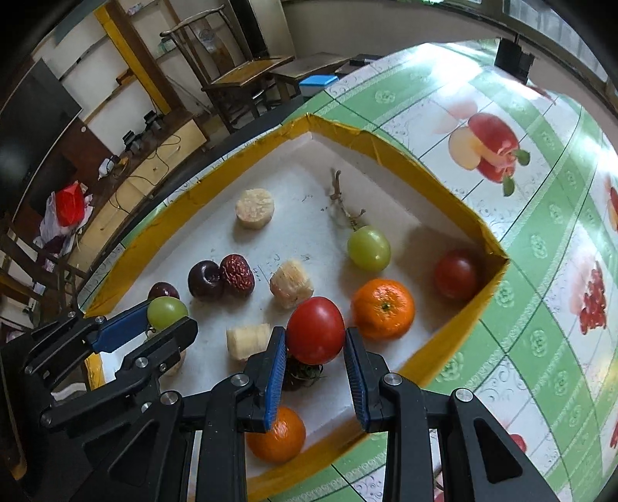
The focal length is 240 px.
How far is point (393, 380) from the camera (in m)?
0.075
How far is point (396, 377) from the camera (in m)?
0.077
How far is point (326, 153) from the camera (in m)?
0.181
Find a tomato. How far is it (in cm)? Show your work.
Location: (316, 328)
Edges: (315, 296), (315, 364)
Size in pixels = 364 - 296 = 68 px
Real size: about 3.4 cm
Depth = focal length * real size / size in pixels = 240 * 3.4 / 68 = 12.0 cm
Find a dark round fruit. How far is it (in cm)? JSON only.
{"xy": [204, 281], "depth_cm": 14.6}
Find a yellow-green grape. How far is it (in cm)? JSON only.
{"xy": [166, 311], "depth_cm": 12.1}
